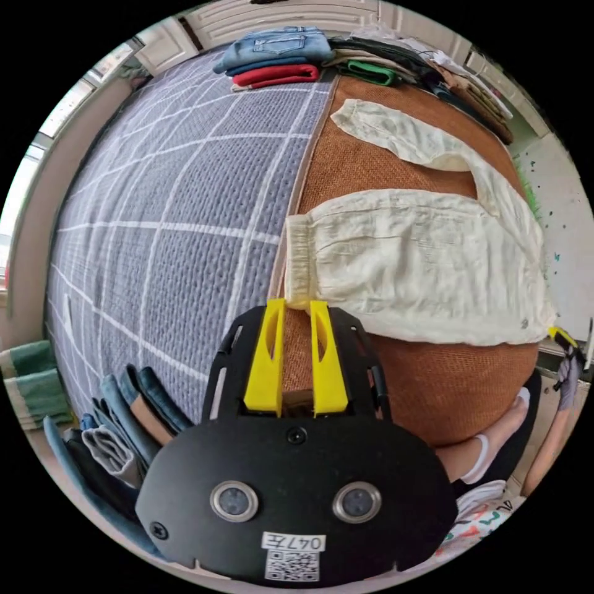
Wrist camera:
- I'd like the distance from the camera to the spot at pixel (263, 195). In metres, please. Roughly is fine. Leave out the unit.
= 0.28
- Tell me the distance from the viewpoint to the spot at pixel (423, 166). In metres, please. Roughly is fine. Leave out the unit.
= 0.25
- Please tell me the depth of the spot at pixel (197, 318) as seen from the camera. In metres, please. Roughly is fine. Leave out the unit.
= 0.28
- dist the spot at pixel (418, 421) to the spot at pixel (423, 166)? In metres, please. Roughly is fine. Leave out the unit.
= 0.54
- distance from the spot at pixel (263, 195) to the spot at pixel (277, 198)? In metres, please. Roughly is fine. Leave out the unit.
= 0.03
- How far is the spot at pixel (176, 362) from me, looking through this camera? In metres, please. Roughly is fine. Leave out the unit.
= 0.28
